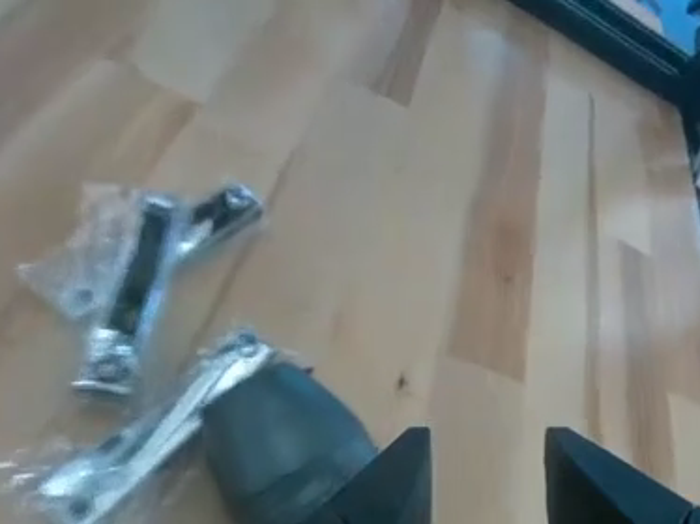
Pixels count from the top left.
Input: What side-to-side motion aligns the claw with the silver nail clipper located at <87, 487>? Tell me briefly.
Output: Around 11.1 cm left.
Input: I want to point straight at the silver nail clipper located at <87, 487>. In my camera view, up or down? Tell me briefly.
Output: Down, in its own frame.
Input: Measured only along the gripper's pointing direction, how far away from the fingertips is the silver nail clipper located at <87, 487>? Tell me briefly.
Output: About 5.0 cm along the axis.
